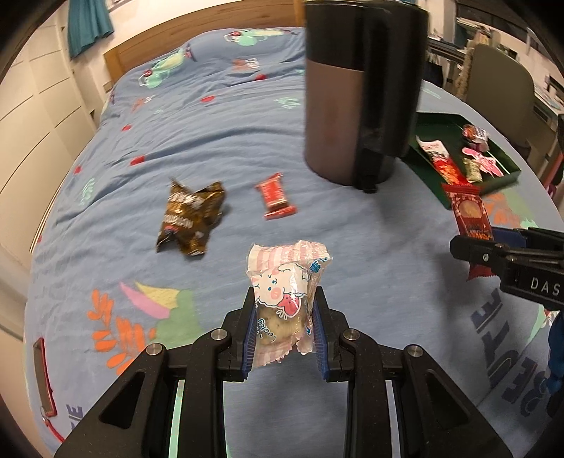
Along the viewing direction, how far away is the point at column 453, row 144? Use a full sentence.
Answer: Looking through the camera, the point at column 453, row 144 is about 307 mm away.
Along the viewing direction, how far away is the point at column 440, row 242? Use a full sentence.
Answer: The camera is separated from the point at column 440, row 242 by 198 mm.
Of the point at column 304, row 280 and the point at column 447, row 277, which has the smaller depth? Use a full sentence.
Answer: The point at column 304, row 280 and the point at column 447, row 277 differ in depth, and the closer of them is the point at column 304, row 280.
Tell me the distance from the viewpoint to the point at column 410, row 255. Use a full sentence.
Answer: The distance between the lens and the point at column 410, row 255 is 195 mm.
